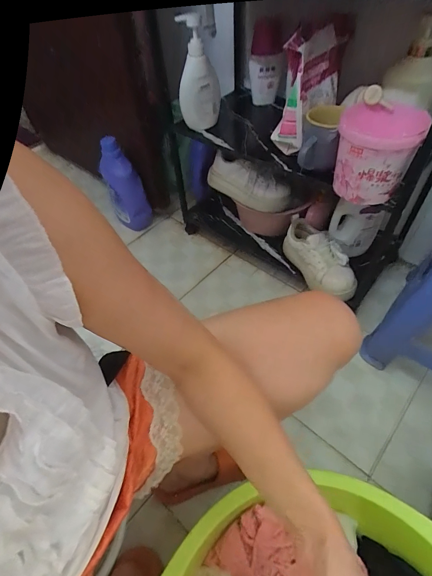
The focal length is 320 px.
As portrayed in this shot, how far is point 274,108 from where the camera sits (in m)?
0.887

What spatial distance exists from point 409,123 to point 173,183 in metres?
0.613

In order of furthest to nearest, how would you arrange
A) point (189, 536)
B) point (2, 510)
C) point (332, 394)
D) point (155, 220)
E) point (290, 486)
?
point (155, 220) → point (332, 394) → point (189, 536) → point (290, 486) → point (2, 510)

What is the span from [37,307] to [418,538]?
548 mm

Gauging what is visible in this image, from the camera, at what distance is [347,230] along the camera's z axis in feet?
2.741

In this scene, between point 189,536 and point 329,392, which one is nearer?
point 189,536

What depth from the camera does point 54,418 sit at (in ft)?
0.795

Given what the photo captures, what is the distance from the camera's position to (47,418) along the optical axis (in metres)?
0.237

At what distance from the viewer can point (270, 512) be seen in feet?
1.580

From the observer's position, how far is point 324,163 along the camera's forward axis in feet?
2.052

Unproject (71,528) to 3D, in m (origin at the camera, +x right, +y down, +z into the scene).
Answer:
(-0.128, 0.213, 0.283)

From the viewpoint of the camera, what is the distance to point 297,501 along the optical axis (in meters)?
0.325

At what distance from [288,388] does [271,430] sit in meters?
0.077

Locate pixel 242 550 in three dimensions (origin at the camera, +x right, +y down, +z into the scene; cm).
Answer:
(4.0, 38.9, 47.5)

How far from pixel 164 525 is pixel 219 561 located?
0.573ft

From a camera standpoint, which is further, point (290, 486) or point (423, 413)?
point (423, 413)

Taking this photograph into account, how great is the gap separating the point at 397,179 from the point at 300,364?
381 mm

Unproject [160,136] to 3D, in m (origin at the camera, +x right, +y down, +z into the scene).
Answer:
(-0.152, -0.415, 0.875)

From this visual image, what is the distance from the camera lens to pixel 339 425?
2.243 feet

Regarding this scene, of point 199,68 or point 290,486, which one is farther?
point 199,68

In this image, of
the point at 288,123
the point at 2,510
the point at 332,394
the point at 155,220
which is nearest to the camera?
the point at 2,510

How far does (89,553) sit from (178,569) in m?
0.166

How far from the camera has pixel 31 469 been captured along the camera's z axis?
0.753 ft
